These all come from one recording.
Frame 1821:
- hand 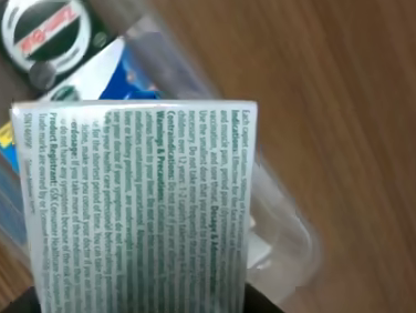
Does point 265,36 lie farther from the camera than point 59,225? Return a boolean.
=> true
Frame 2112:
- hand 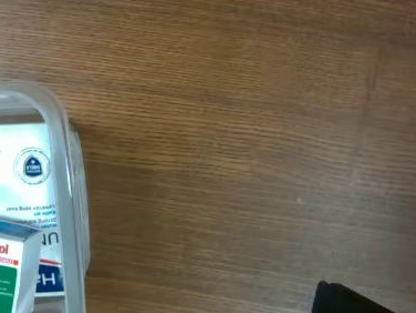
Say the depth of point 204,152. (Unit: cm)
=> 25.9
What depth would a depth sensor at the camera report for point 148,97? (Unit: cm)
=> 25.0
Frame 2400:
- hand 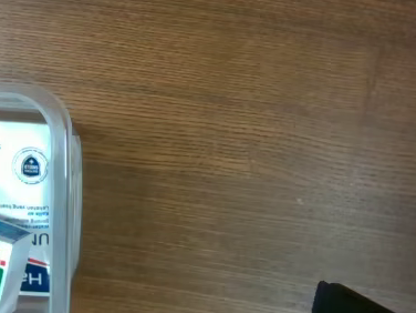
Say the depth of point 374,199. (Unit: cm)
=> 28.2
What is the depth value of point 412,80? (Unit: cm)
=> 28.2
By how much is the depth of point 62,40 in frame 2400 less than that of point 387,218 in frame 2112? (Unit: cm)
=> 4.7
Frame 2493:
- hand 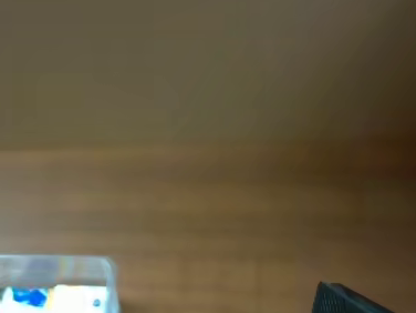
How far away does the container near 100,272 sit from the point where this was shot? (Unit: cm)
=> 45.8
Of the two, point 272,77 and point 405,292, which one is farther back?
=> point 272,77
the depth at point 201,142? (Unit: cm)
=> 78.0
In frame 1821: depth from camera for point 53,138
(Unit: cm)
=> 6.3
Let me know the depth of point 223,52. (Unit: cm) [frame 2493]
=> 64.7
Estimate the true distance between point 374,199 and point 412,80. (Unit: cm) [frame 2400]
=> 8.9
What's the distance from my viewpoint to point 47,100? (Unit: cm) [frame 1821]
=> 22.4
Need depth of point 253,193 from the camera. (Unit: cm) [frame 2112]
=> 26.6
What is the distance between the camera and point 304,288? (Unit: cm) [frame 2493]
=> 53.3
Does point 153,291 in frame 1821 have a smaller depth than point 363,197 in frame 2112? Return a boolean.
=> true
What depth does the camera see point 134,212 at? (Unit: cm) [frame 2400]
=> 25.2
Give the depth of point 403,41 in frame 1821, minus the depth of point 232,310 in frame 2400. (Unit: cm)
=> 6.6
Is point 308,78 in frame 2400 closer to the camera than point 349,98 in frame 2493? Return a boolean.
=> true
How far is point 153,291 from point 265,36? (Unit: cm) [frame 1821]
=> 26.3
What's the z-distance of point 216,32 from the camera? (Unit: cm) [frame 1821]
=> 28.5
